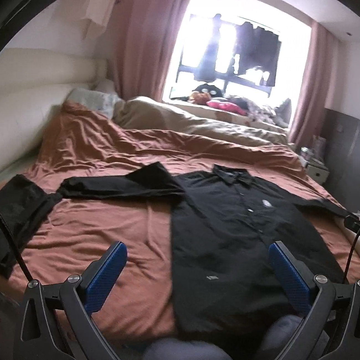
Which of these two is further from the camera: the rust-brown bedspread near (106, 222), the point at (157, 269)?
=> The rust-brown bedspread near (106, 222)
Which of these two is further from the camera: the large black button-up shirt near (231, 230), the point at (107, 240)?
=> The large black button-up shirt near (231, 230)
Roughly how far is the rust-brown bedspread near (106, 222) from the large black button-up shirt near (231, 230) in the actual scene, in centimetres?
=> 32.4 cm
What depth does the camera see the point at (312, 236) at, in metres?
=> 0.399 m
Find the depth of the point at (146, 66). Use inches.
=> 54.0 in
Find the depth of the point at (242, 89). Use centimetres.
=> 201.2 cm
